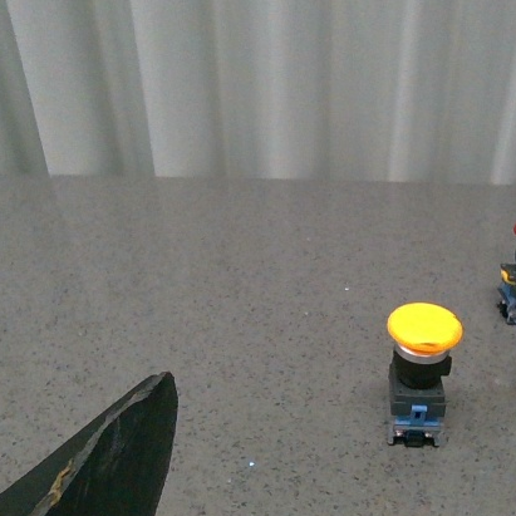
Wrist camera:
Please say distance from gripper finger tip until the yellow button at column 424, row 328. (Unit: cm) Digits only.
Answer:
16.0
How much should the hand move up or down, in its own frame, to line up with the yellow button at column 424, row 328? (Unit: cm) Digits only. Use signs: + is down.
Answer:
8.1
